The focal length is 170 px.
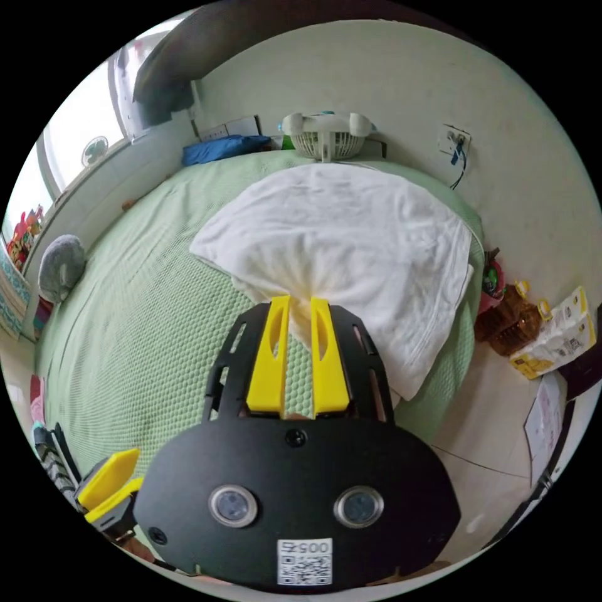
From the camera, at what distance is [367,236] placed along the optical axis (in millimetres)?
177

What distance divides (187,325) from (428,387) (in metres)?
0.278

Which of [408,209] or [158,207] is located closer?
[408,209]

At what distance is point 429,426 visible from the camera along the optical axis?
13.5cm

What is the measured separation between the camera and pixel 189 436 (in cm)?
4.0

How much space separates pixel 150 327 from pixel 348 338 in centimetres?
25.6

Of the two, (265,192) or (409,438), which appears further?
(265,192)

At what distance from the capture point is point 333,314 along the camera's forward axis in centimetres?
10.1

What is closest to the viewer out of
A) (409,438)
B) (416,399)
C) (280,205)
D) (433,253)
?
(409,438)

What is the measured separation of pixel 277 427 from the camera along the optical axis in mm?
47

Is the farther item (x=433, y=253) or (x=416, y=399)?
(x=433, y=253)

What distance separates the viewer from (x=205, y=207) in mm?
352

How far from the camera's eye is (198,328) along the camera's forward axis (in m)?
0.180

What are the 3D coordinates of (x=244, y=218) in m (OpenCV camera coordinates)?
(-0.077, -0.112, 0.207)

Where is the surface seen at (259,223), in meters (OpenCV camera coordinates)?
(-0.052, -0.097, 0.196)

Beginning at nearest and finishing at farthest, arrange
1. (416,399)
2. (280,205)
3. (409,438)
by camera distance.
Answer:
(409,438), (416,399), (280,205)

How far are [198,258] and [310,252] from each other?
7.28 inches

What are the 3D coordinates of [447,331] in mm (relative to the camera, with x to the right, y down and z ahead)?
(150, 29, 144)

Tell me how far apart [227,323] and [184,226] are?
11.69 inches

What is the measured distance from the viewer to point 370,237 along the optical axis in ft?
0.576

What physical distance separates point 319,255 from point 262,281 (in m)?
0.063

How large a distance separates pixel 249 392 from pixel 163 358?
18.1 centimetres

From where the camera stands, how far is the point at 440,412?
0.141 metres
